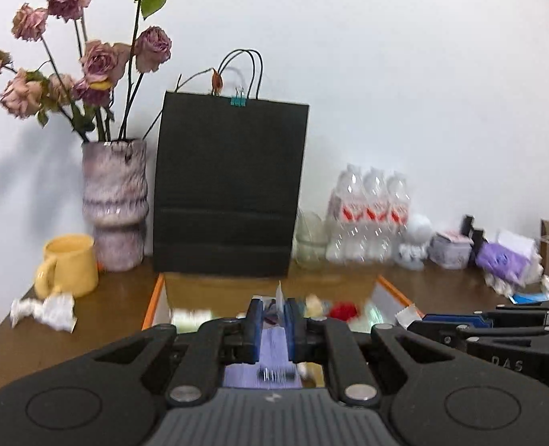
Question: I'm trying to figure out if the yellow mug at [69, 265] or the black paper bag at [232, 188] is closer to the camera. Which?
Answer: The yellow mug.

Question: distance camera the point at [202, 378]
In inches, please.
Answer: About 2.5 inches.

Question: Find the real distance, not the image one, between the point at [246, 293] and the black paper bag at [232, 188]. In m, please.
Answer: About 0.191 metres.

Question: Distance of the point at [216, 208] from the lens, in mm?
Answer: About 514 millimetres.

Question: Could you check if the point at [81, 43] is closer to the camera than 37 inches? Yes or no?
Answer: Yes.

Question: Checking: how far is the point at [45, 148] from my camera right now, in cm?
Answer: About 51.2 centimetres.

